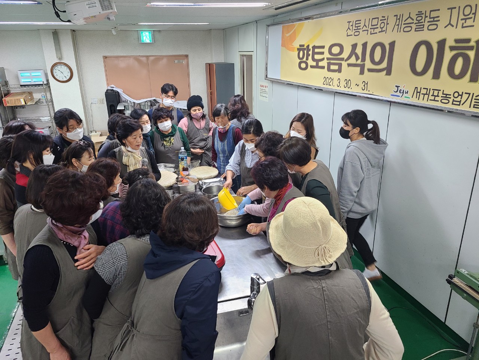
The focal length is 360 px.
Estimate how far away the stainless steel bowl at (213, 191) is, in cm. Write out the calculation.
Opposite edges: (202, 194), (223, 186)
Physical span ≈ 18.7 cm
Apparent span = sqrt((223 - 202)^2 + (194 - 186)^2) = 22 px
Distance from the camera = focal length * physical span / apparent span = 360 * 18.7 / 22 = 306.0 cm
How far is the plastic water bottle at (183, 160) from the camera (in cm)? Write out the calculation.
Opposite edges: (182, 146), (183, 174)
Physical span ≈ 30.1 cm
Apparent span = sqrt((183 - 182)^2 + (174 - 146)^2) = 28 px
Distance from the camera = focal length * physical span / apparent span = 360 * 30.1 / 28 = 387.0 cm
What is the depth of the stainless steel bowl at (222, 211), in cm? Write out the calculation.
Opposite edges: (210, 199), (250, 218)
Physical span ≈ 33.9 cm
Apparent span = sqrt((250 - 210)^2 + (218 - 199)^2) = 44 px
Distance from the camera = focal length * physical span / apparent span = 360 * 33.9 / 44 = 277.4 cm
